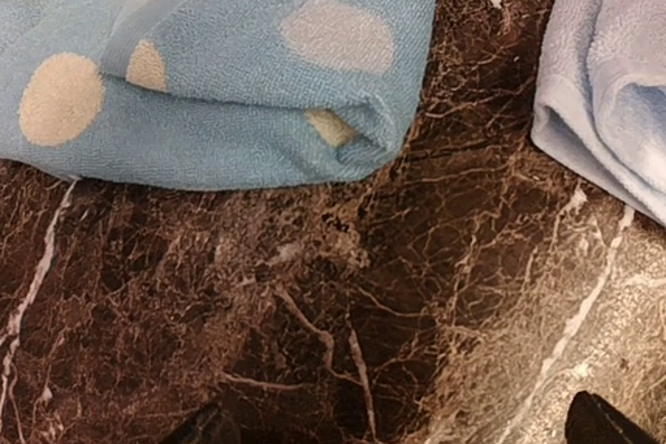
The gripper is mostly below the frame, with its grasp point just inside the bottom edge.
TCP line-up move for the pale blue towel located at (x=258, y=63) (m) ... 0.051 to the left, 0.068 up
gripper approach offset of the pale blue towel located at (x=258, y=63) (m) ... 0.092
